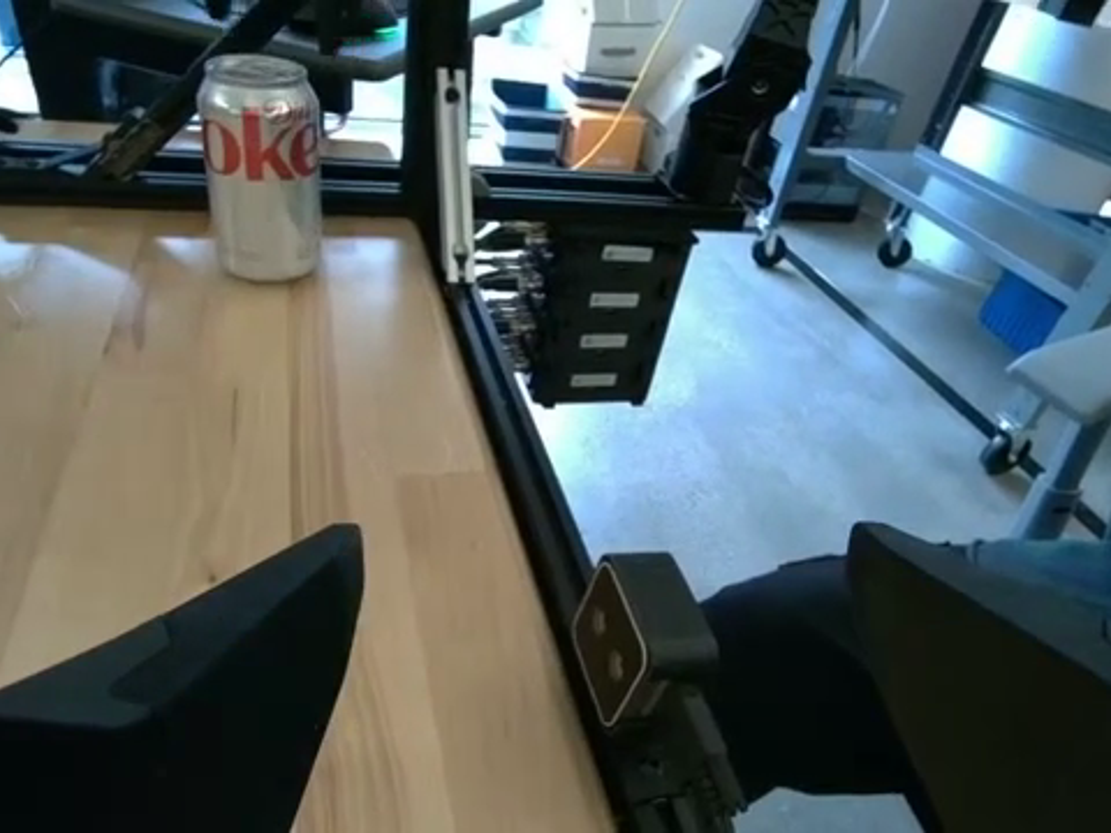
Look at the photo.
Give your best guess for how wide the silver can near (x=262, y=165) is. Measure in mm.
63

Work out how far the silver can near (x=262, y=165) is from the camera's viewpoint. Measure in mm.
422

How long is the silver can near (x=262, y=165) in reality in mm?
128

